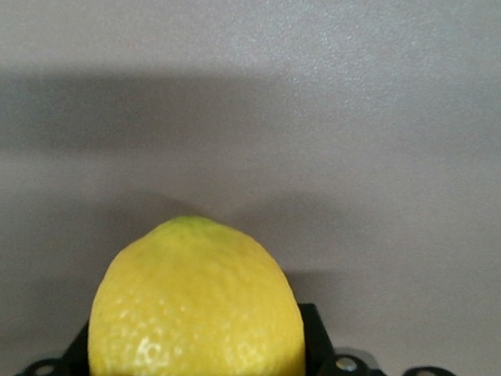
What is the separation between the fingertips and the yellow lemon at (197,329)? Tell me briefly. Roughly 7.0 cm.
